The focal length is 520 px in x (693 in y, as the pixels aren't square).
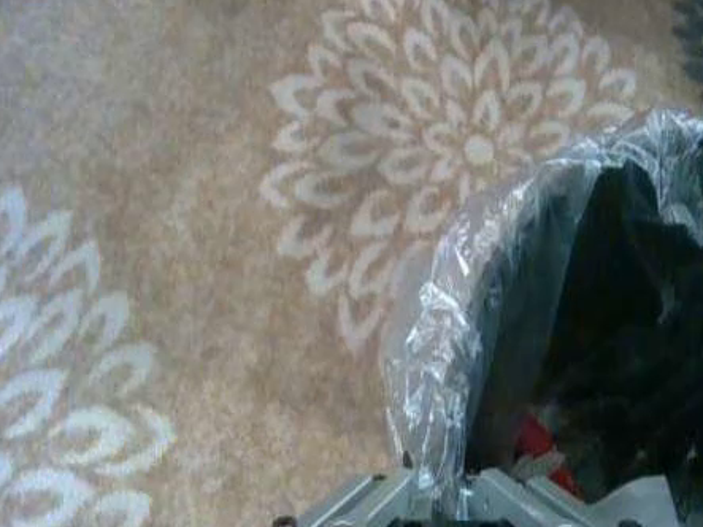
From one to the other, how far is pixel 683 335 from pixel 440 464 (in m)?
0.15

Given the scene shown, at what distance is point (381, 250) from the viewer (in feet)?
1.64

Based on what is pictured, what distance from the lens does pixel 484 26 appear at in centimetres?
61.3

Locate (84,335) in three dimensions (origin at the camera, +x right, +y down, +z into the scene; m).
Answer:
(-0.227, 0.047, 0.471)

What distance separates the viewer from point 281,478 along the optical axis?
1.386 ft

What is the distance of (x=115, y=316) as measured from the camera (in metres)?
0.48

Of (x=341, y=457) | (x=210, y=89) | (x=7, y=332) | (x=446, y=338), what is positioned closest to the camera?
(x=446, y=338)

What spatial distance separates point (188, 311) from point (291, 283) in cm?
9.2

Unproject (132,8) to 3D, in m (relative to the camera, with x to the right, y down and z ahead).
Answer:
(-0.241, -0.213, 0.615)

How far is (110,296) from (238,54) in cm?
23.9

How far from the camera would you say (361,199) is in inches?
20.54

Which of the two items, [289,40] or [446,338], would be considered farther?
[289,40]

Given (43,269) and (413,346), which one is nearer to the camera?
(413,346)

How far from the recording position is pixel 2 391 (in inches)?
17.86

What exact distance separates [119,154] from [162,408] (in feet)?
0.68

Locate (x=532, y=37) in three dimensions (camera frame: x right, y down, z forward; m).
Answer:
(0.219, -0.205, 0.607)

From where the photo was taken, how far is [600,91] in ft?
1.89

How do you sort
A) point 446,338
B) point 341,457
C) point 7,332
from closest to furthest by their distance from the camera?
point 446,338
point 341,457
point 7,332

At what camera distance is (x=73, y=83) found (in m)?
0.58

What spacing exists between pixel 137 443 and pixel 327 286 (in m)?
0.18

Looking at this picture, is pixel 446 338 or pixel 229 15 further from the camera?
pixel 229 15

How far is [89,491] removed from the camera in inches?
16.62

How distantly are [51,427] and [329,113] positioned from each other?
0.33m
